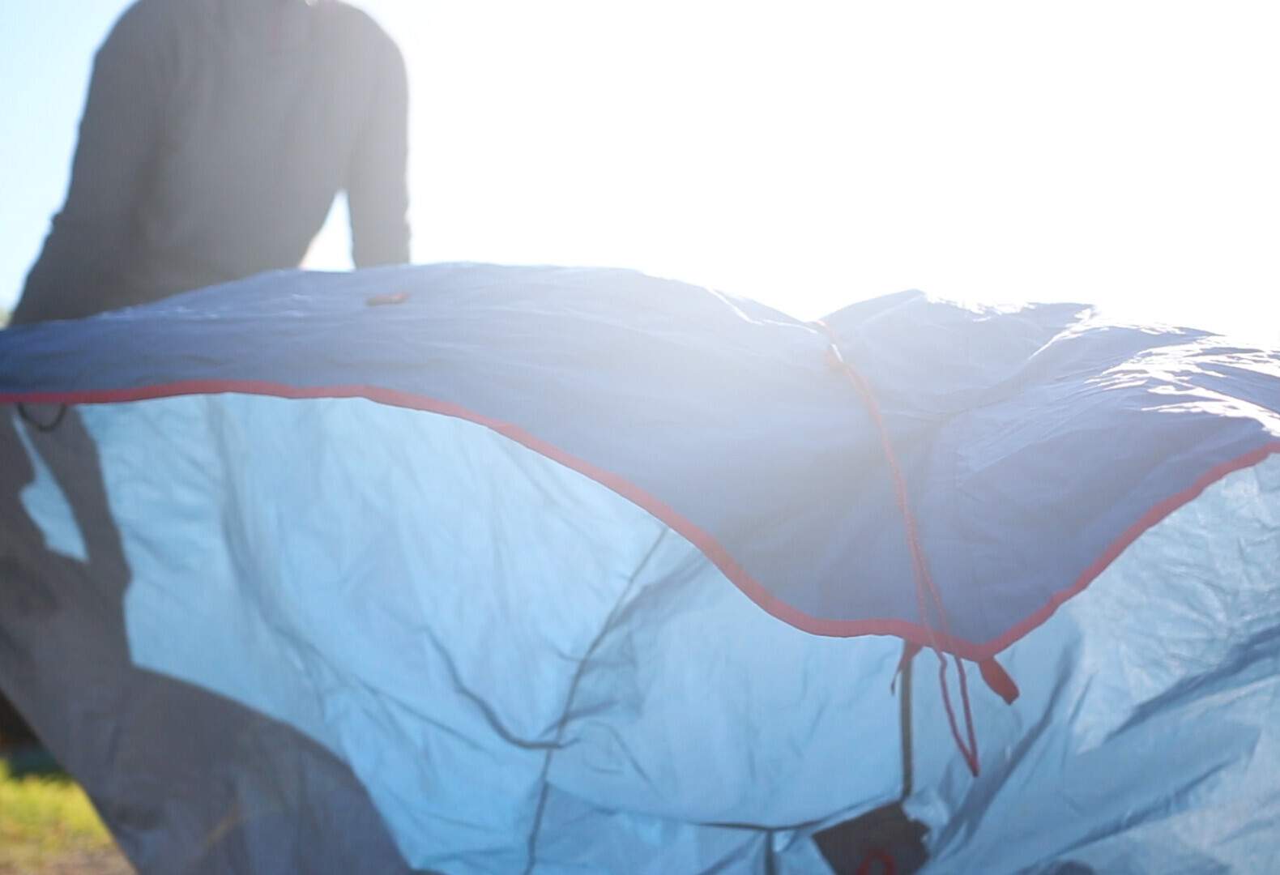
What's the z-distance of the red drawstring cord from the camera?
About 2.16 m
